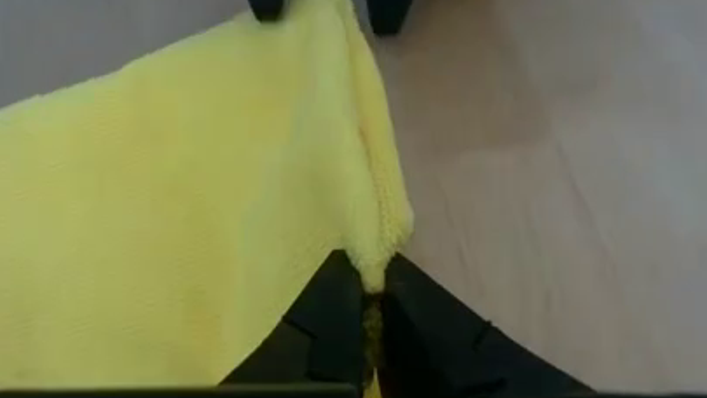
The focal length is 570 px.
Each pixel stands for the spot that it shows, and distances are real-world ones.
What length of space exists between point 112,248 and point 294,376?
0.114 m

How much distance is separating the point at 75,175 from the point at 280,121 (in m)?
0.064

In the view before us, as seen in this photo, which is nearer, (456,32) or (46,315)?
(46,315)

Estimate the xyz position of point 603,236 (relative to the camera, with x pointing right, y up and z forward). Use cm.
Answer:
(7.6, -1.1, 17.7)

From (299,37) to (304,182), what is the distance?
5.6 centimetres

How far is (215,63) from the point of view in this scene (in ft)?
0.587

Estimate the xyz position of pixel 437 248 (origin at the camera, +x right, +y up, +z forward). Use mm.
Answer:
(26, -15, 177)

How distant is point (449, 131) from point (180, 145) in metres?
0.090

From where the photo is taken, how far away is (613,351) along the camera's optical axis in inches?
6.38

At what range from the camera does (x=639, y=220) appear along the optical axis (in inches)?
7.06

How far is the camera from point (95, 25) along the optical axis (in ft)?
0.741

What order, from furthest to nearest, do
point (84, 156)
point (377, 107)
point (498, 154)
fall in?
point (498, 154), point (84, 156), point (377, 107)

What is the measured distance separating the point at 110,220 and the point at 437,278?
0.321ft

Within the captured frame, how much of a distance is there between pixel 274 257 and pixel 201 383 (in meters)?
0.037

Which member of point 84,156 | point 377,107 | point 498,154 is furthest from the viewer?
point 498,154

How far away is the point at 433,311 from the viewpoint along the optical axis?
0.080 m

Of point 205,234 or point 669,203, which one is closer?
point 205,234

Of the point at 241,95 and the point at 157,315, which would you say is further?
the point at 241,95

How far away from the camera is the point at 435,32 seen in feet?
0.709

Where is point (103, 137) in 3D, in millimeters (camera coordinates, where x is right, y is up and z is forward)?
(-78, 19, 171)

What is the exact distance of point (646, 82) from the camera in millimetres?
202

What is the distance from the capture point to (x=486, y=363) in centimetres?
6.5

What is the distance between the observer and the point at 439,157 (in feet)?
0.629
